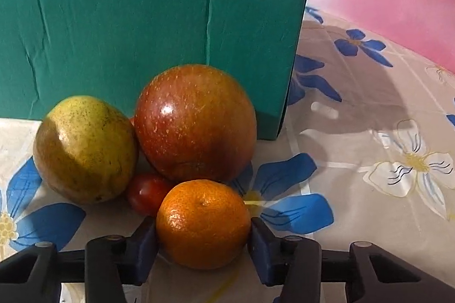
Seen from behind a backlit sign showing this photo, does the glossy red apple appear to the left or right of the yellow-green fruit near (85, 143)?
Left
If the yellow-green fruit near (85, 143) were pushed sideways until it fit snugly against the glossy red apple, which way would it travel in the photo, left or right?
Right
